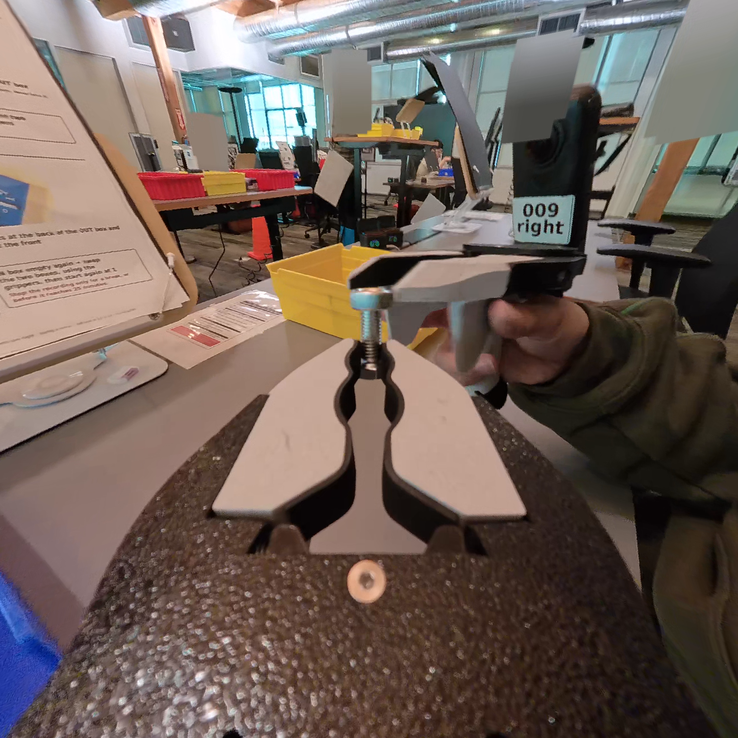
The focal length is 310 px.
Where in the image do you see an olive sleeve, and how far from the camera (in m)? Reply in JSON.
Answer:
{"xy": [599, 379], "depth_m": 0.228}

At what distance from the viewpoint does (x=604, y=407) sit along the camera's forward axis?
23.0 centimetres

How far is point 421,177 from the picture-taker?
13.959 ft

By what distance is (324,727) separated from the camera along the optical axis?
36mm

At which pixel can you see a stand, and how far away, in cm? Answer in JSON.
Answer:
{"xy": [60, 239], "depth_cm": 32.3}

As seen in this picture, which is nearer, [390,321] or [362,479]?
[390,321]

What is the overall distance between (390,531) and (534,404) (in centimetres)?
16.4

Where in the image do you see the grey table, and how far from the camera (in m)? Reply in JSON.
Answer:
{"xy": [120, 439], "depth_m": 0.344}

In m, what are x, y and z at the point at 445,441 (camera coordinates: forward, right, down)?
(0.079, 0.019, 0.018)

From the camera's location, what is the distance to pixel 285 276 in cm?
52.8

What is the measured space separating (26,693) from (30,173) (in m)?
0.43

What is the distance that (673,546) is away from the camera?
9.43 inches

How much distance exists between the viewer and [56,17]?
4763mm

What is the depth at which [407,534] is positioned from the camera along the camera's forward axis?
0.852 ft

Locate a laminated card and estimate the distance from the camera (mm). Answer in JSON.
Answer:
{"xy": [223, 319], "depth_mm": 598}

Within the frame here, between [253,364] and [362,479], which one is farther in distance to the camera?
[253,364]

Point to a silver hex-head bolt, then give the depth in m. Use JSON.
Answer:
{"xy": [369, 323], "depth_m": 0.125}

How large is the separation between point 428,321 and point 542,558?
182mm

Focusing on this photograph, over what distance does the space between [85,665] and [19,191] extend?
45.7 centimetres

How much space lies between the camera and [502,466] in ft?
0.24

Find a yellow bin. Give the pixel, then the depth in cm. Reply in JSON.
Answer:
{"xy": [315, 291], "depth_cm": 50.6}

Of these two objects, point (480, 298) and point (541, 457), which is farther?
point (480, 298)

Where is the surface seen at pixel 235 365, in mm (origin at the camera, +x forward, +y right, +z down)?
(468, -202, -6)
